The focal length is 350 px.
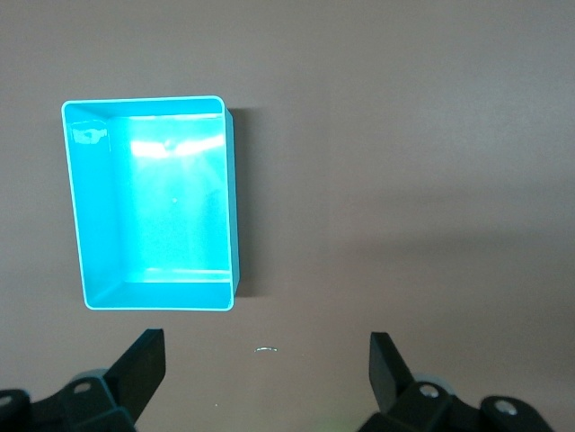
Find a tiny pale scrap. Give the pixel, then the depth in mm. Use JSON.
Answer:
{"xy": [267, 348], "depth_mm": 655}

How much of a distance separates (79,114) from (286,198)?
1.140 ft

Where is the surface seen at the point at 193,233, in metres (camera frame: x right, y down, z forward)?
(-0.174, 0.024, 0.626)

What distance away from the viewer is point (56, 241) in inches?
25.04

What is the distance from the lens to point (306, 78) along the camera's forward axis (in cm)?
57.2

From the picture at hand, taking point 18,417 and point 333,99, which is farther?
point 333,99

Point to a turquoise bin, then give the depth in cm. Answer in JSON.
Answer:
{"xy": [154, 205], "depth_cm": 61.9}

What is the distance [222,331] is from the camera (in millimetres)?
653

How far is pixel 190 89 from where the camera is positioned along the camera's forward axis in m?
0.582

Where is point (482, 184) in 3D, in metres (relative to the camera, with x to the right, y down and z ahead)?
(0.328, -0.059, 0.589)

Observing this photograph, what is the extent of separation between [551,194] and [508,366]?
12.69 inches

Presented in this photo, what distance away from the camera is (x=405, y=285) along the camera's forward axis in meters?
0.624

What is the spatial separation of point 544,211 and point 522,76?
0.228 meters

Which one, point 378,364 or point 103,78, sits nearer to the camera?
point 378,364

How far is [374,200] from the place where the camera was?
601 millimetres

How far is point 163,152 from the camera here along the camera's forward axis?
0.603 metres

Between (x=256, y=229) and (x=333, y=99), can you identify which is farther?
(x=256, y=229)

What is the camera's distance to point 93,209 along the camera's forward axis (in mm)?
563

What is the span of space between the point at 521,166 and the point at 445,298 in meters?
0.261
